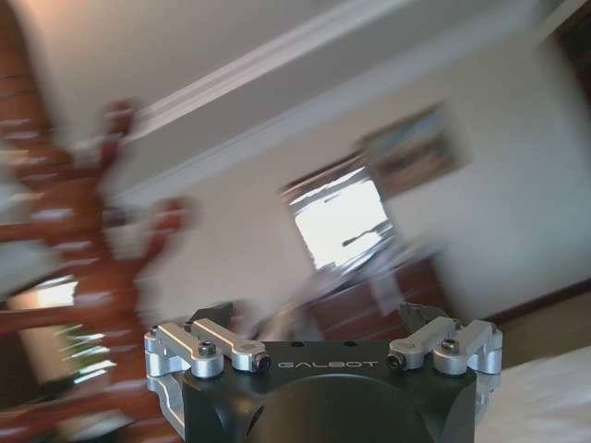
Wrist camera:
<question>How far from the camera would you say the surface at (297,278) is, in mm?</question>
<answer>Roughly 3291 mm.</answer>
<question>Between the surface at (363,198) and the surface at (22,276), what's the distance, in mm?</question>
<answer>Just about 3425 mm.</answer>
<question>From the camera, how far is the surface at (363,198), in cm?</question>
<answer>317 cm or so.</answer>
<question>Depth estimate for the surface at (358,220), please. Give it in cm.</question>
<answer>The depth is 317 cm.</answer>
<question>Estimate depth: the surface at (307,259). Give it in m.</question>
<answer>3.28 m or so.</answer>
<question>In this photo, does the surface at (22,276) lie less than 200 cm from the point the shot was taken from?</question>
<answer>No</answer>
